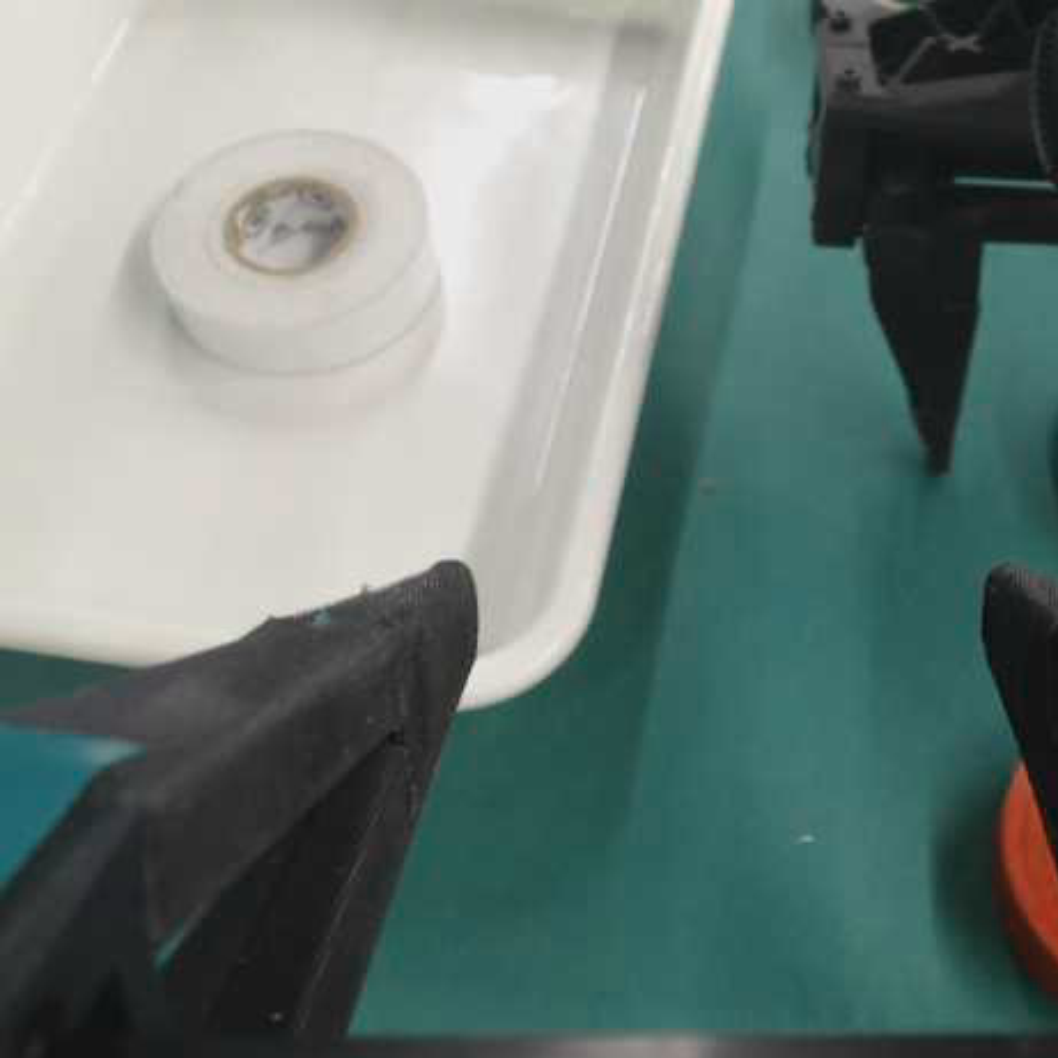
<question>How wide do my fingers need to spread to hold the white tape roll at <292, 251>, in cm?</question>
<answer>7.3 centimetres.</answer>
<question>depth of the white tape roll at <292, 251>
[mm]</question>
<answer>409 millimetres.</answer>
